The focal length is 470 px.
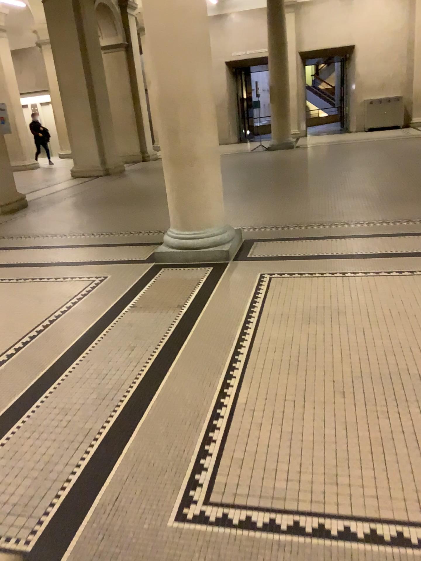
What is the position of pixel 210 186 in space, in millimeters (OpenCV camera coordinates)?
(9, -789, 4176)

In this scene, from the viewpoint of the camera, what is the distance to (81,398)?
235cm

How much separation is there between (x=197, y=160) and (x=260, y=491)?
9.69 feet

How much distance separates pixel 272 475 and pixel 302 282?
1.95 meters

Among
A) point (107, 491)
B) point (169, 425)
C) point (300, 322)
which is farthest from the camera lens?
point (300, 322)

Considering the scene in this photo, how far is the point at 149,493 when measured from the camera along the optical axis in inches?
67.4

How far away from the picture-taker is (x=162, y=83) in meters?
3.93

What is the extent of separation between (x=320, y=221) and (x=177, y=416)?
11.0ft

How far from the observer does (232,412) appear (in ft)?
6.97

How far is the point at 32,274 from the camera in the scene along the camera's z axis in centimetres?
437

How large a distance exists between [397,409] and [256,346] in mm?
862

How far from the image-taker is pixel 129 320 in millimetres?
3191

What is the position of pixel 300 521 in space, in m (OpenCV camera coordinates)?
(0.30, 0.81, 1.53)

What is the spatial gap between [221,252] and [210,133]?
105 centimetres

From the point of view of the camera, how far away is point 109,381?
248 centimetres

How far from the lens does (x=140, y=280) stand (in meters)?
3.87

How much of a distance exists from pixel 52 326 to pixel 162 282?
37.2 inches

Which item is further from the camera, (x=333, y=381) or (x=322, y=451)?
(x=333, y=381)

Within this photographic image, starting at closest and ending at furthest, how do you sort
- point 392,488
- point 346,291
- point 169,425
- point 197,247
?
point 392,488, point 169,425, point 346,291, point 197,247

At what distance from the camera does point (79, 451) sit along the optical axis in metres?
1.97

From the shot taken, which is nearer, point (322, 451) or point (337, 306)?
point (322, 451)

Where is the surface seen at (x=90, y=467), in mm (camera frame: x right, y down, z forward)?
(-474, 763, 1848)

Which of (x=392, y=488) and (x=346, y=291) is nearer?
(x=392, y=488)
